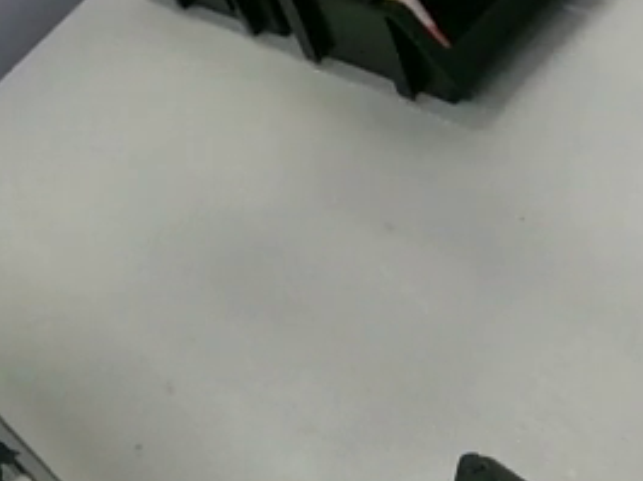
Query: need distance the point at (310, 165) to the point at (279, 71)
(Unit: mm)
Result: approx. 103 mm
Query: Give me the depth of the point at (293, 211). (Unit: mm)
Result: approx. 603 mm
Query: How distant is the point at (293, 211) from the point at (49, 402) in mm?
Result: approx. 194 mm
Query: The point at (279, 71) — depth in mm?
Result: approx. 694 mm
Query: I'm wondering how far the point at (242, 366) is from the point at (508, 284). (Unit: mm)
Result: approx. 155 mm
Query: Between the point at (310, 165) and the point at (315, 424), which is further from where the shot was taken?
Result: the point at (310, 165)
